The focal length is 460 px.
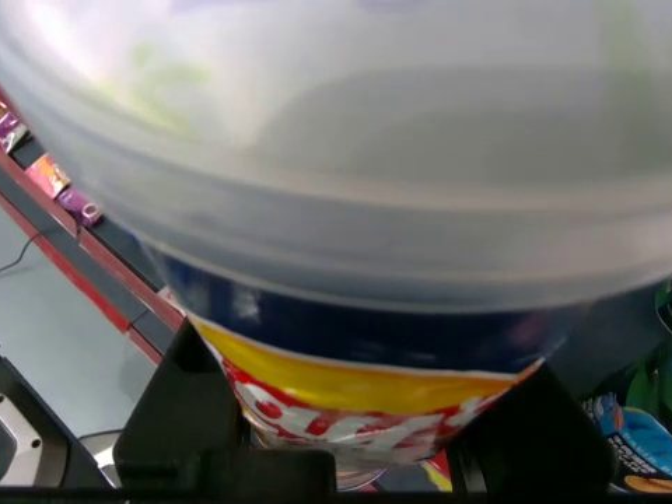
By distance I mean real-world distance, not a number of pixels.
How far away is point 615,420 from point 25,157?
106.4 cm

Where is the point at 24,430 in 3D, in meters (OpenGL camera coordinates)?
(-0.277, -0.159, -0.388)

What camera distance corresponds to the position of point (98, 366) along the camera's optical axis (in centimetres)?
115.1

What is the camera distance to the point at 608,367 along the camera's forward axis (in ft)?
0.963

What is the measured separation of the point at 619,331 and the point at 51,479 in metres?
0.449

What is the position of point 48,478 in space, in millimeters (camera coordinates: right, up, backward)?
(-243, -191, -370)

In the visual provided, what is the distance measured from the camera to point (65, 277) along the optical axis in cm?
126.1

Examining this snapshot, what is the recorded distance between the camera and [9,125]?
91.3 cm

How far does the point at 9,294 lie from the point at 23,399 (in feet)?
3.417

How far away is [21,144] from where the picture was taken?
0.911 m

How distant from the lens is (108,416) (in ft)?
3.598

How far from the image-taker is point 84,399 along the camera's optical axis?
1111 mm

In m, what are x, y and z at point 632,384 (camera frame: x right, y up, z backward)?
(0.147, -0.066, -0.241)

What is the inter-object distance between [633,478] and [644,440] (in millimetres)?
28

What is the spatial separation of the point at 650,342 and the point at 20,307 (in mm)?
1415

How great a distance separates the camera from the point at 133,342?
45.49 inches

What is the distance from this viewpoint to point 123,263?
2.575ft
